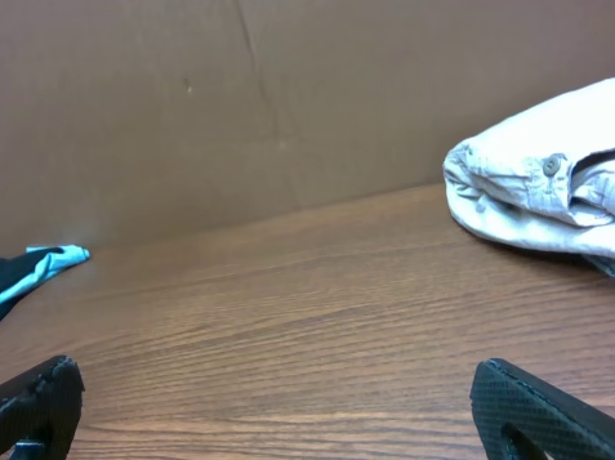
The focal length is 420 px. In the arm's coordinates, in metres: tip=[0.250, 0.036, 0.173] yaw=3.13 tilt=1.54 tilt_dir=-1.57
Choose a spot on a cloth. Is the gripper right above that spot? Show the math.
Cloth: at (570, 178)
Where the gripper would land: below the picture
Offset right in the picture ~ 0.213 m
Offset up in the picture ~ 0.248 m
Picture right, in the arm's axes = (cos(yaw), sin(yaw)) = (cos(3.13), sin(3.13)) = (-1.000, 0.012)
Picture up, in the arm's axes = (-sin(yaw), cos(yaw)) = (-0.012, -1.000)
Move = offset right * picture right + offset up * picture up = 0.213 * (-1.000, 0.012) + 0.248 * (-0.012, -1.000) = (-0.216, -0.245) m
Target = tip + move = (0.250, 0.036) + (-0.216, -0.245) = (0.034, -0.209) m
Length of the move = sqrt((-0.216)**2 + (-0.245)**2) = 0.327 m
Lined up (within 0.02 m)? 0.327 >= 0.02, so no
